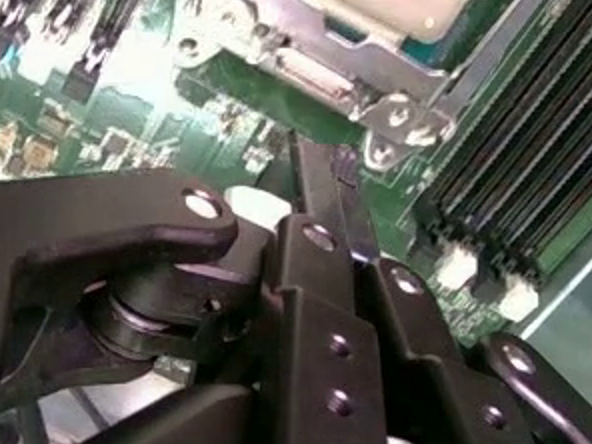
What distance separates the silver cpu cover near (299, 61) from the camera?
Options: 40 centimetres | 19 centimetres
19 centimetres
Does the camera see point (407, 343) at a greater distance than point (67, 23)?
Options: Yes | No
No
Depth reading at point (389, 9)?
Options: 37 centimetres | 76 centimetres | 18 centimetres | 9 centimetres
18 centimetres
What distance is there between the silver cpu cover near (299, 61) and point (5, 275)?
Options: 12 centimetres | 7 centimetres
12 centimetres
Estimate the distance from the camera to point (5, 81).
Options: 19 centimetres | 38 centimetres | 14 centimetres | 27 centimetres
19 centimetres
Am I right that point (5, 275) is closer to the camera than point (319, 29), or not?
Options: Yes | No
Yes
At what distance from the camera does point (85, 203) appear?
Options: 10 centimetres | 19 centimetres | 36 centimetres
10 centimetres
Judging from the image, how far is point (389, 9) from point (67, 23)?
Options: 19 centimetres | 5 centimetres | 7 centimetres | 12 centimetres
7 centimetres
